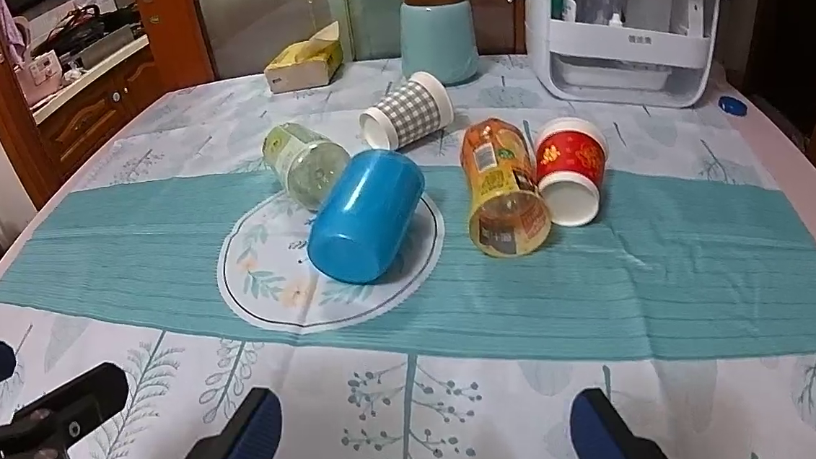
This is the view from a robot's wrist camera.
Query: Should the operator aim the camera further right or left to push the red paper cup at (x=570, y=146) out of the frame sooner?
Result: left
Query: Turn the image a quarter turn counterclockwise. Which of the teal canister or the blue cup at (x=361, y=221) would then be further left?
Result: the teal canister
Query: From the camera's angle, does the teal canister head right if it's pushed at the red paper cup at (x=570, y=146)?
Result: yes
Query: If a function returns true when its first argument is nearer the camera, does `check(the teal canister, the red paper cup at (x=570, y=146))` return true?
Result: no
Query: Is it correct to say that the blue cup at (x=361, y=221) sits farther from the camera than the teal canister?
Result: no
Query: In OpenGL-style texture coordinates with v = 0 at the bottom of the image, which has the smaller v, the blue cup at (x=361, y=221) or the teal canister?
Result: the blue cup
